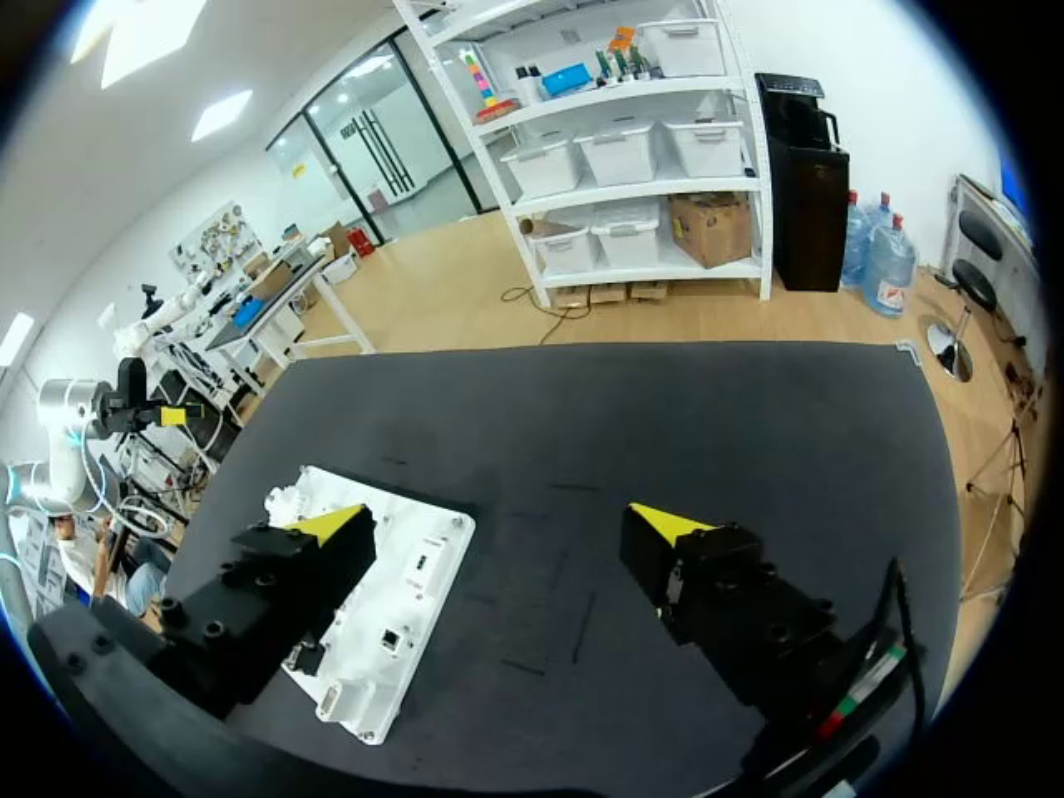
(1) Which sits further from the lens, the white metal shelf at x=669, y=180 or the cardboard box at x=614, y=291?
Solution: cardboard box
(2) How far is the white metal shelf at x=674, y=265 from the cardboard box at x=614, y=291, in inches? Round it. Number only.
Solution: 12
